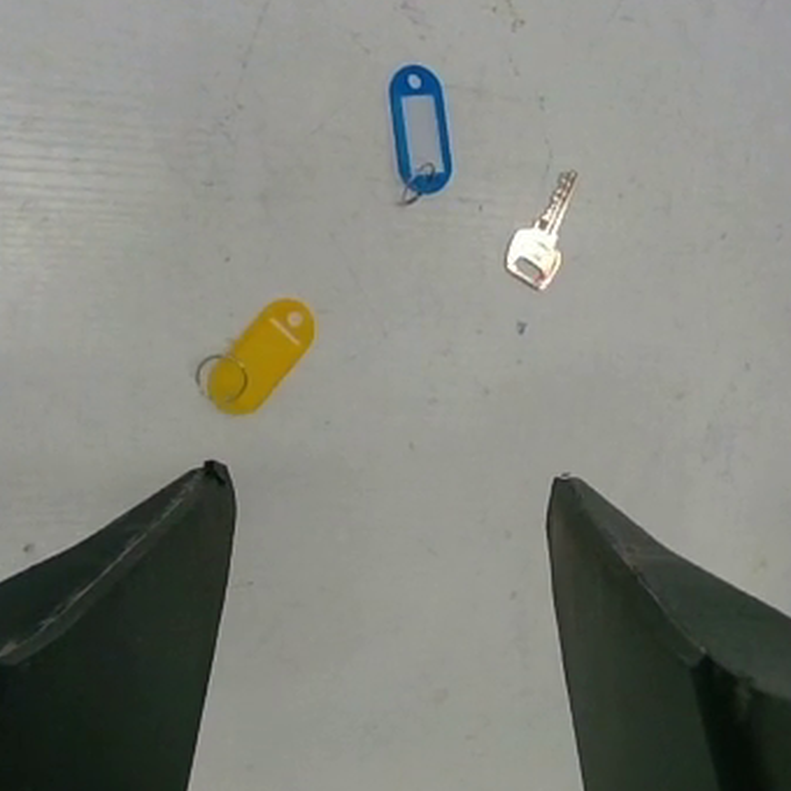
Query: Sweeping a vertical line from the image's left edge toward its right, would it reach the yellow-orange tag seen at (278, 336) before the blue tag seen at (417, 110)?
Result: yes
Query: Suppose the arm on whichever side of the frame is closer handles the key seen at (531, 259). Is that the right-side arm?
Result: yes
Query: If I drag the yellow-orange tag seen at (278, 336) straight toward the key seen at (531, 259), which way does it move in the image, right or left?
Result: right
